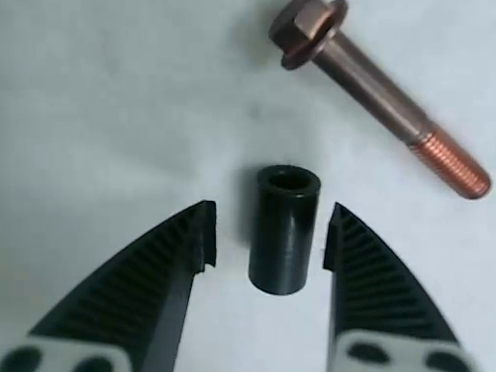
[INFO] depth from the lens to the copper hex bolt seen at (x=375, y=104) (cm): 11.1
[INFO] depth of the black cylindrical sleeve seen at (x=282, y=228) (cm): 12.1
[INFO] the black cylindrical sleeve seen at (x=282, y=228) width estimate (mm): 17
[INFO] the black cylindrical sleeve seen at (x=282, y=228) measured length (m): 0.038
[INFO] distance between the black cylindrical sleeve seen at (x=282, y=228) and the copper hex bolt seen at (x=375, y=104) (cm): 4.1
